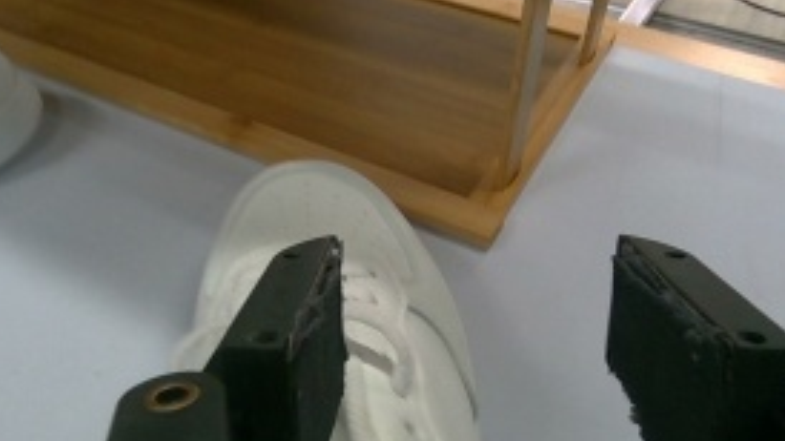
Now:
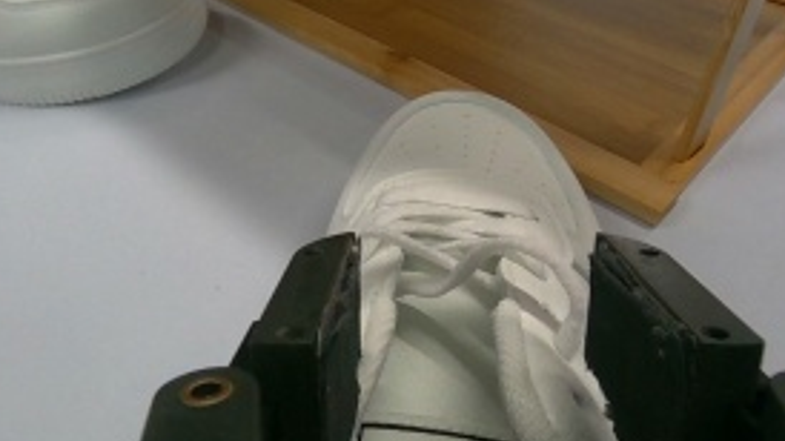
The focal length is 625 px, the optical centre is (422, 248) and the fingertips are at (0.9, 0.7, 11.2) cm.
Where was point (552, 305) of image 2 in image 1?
[388, 351]
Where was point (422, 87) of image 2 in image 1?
[267, 150]
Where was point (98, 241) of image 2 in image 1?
out of view
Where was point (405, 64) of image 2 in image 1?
[249, 129]
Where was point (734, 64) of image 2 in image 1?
[532, 96]
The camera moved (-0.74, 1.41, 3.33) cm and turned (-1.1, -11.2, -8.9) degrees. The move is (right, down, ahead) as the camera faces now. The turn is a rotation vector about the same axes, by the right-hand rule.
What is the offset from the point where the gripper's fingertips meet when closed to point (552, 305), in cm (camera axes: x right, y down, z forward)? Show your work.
Same point in image 1: (388, 351)
Lens distortion: small
With the camera's turn undone = (388, 351) rotated by (1.1, 11.2, 8.9) degrees = (495, 342)
Shift in x = 495 - 552 = -57 px
Pixels from centre = 495 - 422 = 73 px
Depth = (focal length * move right - pixels from centre * move ahead) / shift = (625 * (-0.74) - 73 * 3.33) / (-57) = (-462.5 - 243.09) / (-57) = -705.59 / (-57) = 12.4 cm
Right of the camera = (x - centre x) * depth / focal length = (552 - 422) * 12.4 / 625 = 2.6 cm
Down from the camera = (y - centre y) * depth / focal length = (305 - 248) * 12.4 / 625 = 1.1 cm
Offset = (right, down, depth) - fingertips = (2.6, 1.1, 12.4) - (0.9, 0.7, 11.2) = (1.7, 0.4, 1.2) cm
Is that point where the fingertips would close? maybe
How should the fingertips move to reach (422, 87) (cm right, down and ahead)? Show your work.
Same point in image 1: (267, 150)
Lens distortion: small
With the camera's turn undone = (267, 150) rotated by (1.1, 11.2, 8.9) degrees = (409, 127)
Shift in y = 127 - 87 = 40 px
Pixels from centre = 127 - 248 = -121 px
Depth = (focal length * move down - pixels from centre * move ahead) / shift = (625 * 1.41 - (-121) * 3.33) / 40 = (881.25 - (-402.93)) / 40 = 1284.18 / 40 = 32.1 cm
Right of the camera = (x - centre x) * depth / focal length = (422 - 422) * 32.1 / 625 = 0.0 cm
Down from the camera = (y - centre y) * depth / focal length = (87 - 248) * 32.1 / 625 = -8.3 cm
Offset = (right, down, depth) - fingertips = (0.0, -8.3, 32.1) - (0.9, 0.7, 11.2) = (-0.9, -9.0, 20.9) cm
Is that point where the fingertips would close? no
